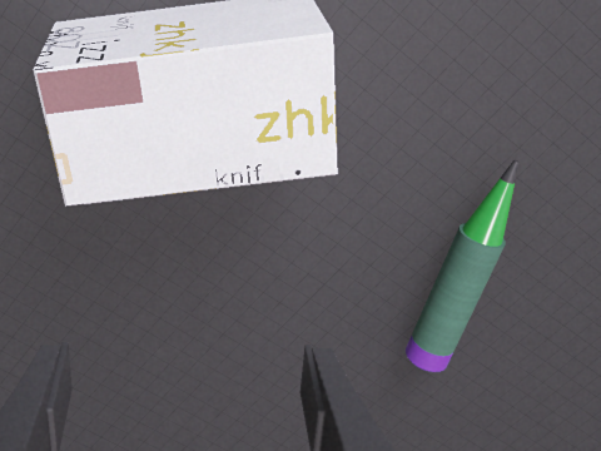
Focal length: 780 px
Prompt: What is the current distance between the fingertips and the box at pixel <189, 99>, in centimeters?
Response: 10.3 centimeters

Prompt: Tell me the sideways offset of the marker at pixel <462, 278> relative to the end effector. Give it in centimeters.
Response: 9.8 centimeters right

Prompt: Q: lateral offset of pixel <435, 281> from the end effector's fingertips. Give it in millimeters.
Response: 94 millimeters right

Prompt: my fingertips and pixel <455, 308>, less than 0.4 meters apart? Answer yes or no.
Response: yes

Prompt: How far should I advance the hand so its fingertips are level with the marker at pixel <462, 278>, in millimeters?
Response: 138 millimeters

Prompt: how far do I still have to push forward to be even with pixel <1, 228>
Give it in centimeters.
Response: 15.0 centimeters

